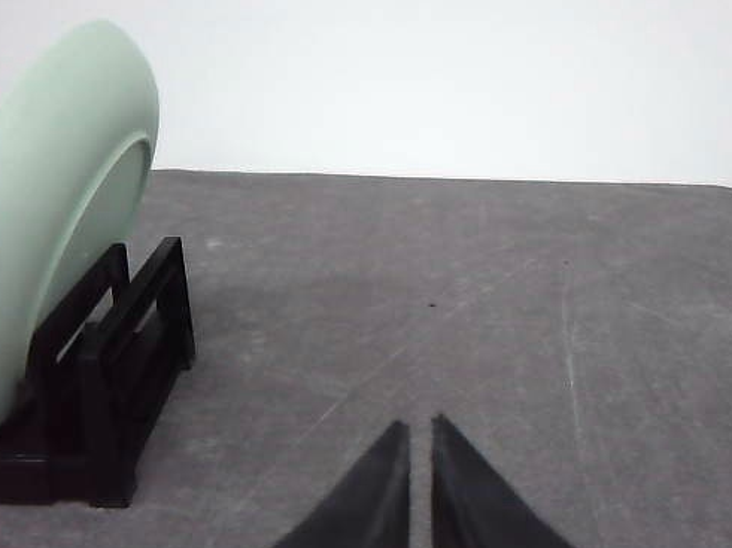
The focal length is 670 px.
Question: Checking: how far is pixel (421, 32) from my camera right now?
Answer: 68.4 centimetres

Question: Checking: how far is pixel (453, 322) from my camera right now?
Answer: 45.1 centimetres

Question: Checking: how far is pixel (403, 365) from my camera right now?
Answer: 40.3 centimetres

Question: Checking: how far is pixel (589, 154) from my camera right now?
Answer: 72.6 centimetres

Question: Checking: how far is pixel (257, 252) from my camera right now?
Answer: 54.7 centimetres

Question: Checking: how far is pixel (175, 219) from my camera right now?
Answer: 60.5 centimetres

